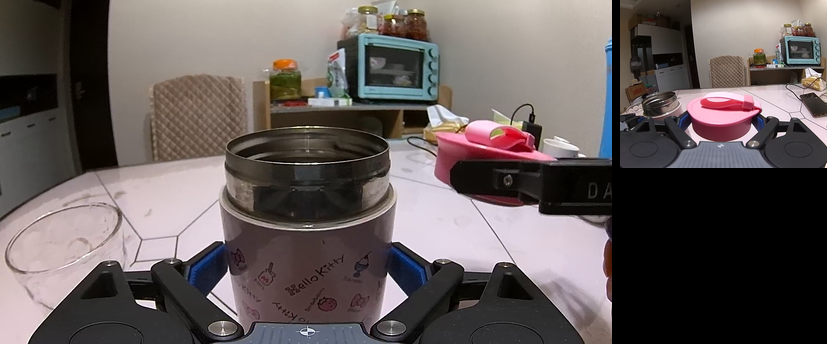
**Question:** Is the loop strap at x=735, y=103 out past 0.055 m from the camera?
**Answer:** yes

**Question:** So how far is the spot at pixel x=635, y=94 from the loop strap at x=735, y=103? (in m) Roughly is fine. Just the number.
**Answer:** 2.2

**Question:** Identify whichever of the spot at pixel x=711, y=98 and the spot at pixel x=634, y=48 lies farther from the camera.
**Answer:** spot at pixel x=634, y=48

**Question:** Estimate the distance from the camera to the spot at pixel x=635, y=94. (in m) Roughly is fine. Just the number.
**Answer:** 1.5

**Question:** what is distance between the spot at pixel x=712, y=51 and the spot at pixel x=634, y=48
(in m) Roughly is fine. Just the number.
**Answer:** 1.8

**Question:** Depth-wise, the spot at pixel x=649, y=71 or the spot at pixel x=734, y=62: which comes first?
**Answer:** spot at pixel x=734, y=62

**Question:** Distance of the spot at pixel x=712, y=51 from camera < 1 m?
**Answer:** no

